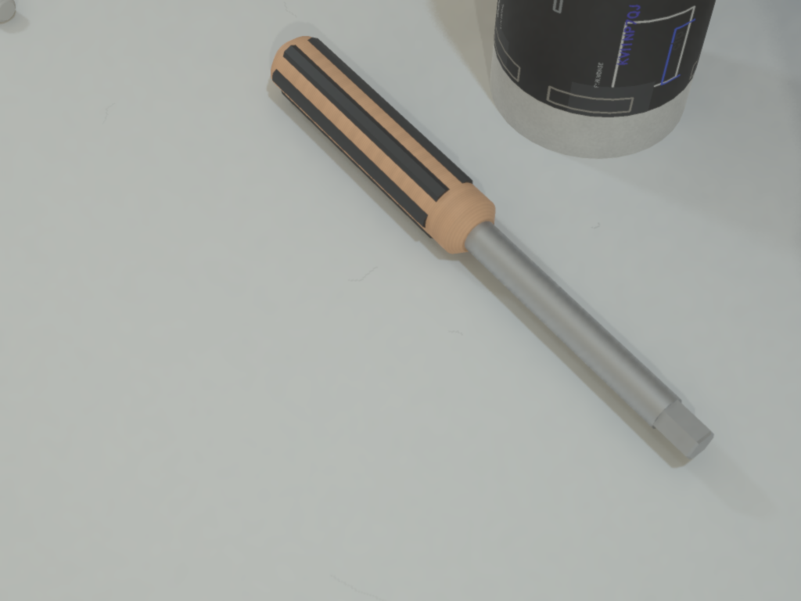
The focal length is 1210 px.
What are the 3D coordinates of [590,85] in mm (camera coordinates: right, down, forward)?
(46, -52, 290)

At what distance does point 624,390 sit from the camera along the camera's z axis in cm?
25.7

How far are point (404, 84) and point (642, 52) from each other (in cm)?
7.1

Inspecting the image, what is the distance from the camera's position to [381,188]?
0.980ft

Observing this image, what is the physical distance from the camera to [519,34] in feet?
0.958

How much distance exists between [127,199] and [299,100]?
50 millimetres

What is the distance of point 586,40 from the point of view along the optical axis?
0.917 ft

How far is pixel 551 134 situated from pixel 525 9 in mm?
36

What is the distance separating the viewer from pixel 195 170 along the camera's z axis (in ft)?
1.004

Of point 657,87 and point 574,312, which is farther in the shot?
point 657,87

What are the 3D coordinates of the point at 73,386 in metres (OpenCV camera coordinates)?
(-0.073, 0.019, 0.268)

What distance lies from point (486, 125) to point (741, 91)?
71mm

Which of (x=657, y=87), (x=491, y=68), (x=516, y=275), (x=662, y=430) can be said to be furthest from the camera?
(x=491, y=68)

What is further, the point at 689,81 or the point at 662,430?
the point at 689,81

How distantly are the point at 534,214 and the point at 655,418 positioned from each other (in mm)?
68

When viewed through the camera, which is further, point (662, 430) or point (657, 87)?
point (657, 87)

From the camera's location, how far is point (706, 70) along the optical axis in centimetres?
33.0

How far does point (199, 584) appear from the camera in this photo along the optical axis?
0.790 feet

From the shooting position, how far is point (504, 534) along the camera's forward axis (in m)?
0.248

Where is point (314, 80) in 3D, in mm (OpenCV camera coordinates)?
(-22, -55, 303)

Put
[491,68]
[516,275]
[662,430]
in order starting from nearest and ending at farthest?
[662,430] < [516,275] < [491,68]

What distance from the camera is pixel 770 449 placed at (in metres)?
0.261

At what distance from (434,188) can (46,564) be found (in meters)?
0.118
